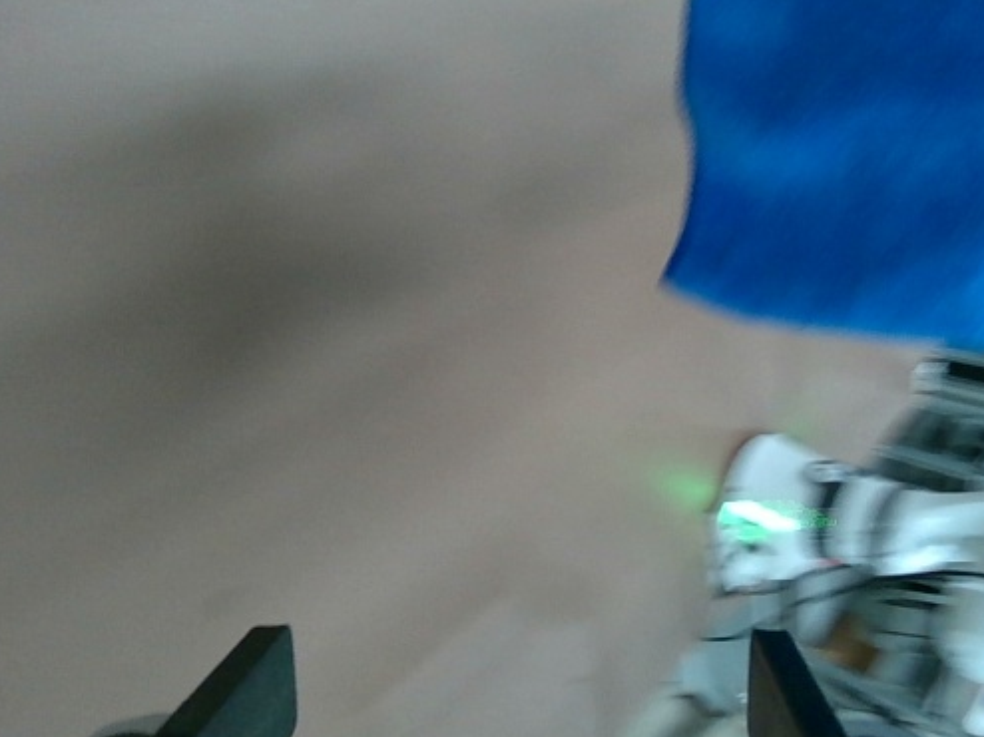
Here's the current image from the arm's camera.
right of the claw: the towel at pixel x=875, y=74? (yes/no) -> yes
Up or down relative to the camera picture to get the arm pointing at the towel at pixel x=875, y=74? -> up
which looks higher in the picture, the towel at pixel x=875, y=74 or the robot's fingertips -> the towel at pixel x=875, y=74
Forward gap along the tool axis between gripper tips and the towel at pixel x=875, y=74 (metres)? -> 0.157 meters
